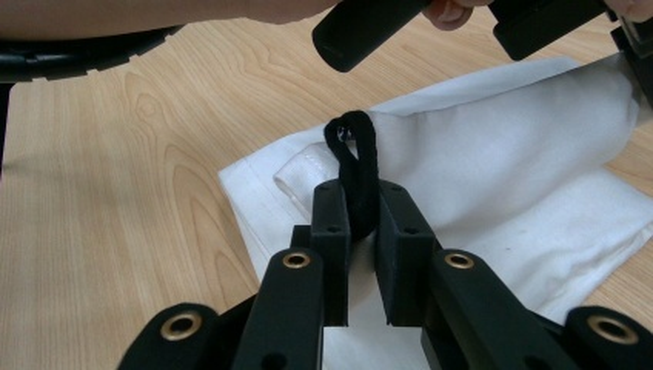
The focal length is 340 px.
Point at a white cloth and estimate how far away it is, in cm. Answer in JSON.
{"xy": [498, 142], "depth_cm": 13.6}
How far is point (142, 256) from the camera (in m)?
0.198
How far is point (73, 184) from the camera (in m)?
0.251
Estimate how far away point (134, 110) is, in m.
0.306
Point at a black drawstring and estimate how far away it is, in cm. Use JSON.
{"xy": [364, 171], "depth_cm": 9.8}
